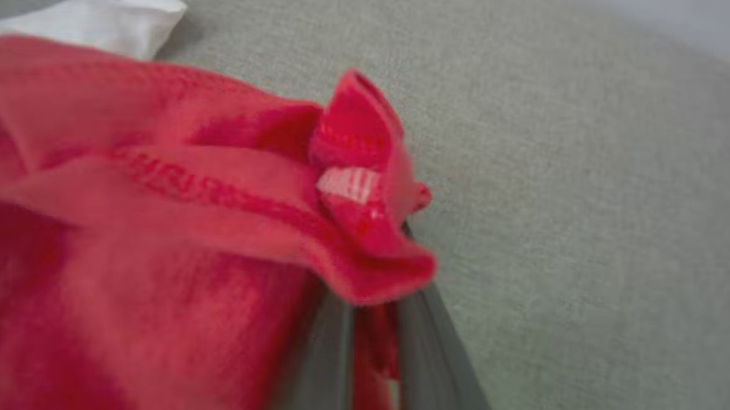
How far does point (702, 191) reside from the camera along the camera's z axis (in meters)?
0.15

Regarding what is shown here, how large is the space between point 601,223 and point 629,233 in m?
0.02

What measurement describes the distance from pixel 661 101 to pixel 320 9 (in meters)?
0.20

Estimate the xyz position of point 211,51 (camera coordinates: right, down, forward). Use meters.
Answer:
(-0.070, -0.070, 0.137)

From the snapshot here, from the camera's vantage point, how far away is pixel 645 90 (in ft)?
0.53

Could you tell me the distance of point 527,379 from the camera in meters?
0.12

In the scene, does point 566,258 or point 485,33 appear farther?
point 485,33

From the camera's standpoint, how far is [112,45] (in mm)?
126

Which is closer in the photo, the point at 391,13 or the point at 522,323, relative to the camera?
the point at 522,323

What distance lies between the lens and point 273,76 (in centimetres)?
13.7

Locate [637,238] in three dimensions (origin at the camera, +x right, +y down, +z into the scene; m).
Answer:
(0.130, 0.016, 0.139)

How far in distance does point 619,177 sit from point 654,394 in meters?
0.10

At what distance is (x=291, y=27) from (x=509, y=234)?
0.461ft

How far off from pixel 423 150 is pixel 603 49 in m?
0.13

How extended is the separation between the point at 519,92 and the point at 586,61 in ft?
0.17

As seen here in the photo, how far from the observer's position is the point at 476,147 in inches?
5.49

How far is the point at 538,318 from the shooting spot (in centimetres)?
12.6

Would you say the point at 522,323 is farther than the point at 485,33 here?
No

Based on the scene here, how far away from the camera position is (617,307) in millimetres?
132

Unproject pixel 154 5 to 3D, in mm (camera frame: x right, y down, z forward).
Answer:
(-95, -90, 132)

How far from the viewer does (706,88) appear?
0.17 m
